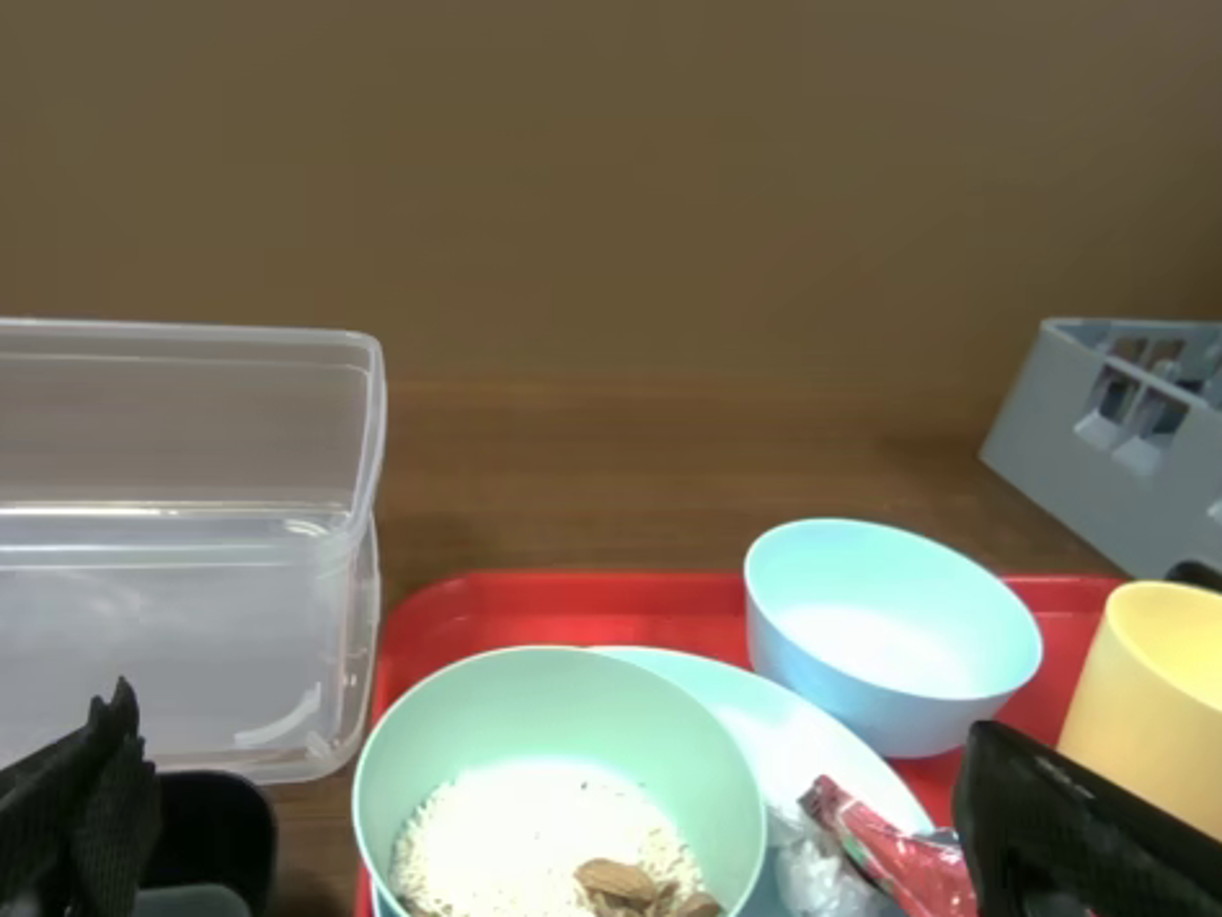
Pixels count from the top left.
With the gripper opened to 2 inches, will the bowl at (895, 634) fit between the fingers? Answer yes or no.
No

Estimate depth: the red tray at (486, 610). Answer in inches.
~15.1 inches

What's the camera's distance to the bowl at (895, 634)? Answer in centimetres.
~39.6 centimetres

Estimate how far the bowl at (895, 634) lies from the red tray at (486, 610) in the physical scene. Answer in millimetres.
~193 millimetres

